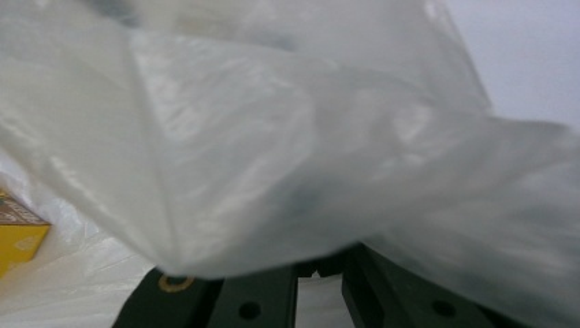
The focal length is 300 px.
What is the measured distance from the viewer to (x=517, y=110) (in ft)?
0.37

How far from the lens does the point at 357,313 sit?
7.2 centimetres

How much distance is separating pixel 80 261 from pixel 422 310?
114mm

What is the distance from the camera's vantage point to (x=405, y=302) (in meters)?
0.05

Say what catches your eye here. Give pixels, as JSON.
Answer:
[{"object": "film", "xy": [287, 137]}]

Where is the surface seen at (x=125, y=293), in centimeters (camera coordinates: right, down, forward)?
(-5.3, 4.2, 9.5)

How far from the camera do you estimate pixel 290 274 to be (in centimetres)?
5.6

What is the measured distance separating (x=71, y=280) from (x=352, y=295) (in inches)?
4.57

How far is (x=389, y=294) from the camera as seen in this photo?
5.2cm

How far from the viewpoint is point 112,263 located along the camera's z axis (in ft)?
0.35

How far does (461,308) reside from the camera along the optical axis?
4.9 cm

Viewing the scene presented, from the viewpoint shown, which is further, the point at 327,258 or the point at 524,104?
the point at 524,104

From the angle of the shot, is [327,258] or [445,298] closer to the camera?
[445,298]

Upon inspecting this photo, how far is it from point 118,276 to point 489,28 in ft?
0.55

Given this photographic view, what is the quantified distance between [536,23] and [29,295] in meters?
0.23

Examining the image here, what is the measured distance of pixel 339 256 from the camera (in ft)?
0.27

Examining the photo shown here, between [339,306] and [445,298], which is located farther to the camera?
[339,306]

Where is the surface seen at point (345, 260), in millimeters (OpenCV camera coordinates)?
(15, 26, 80)
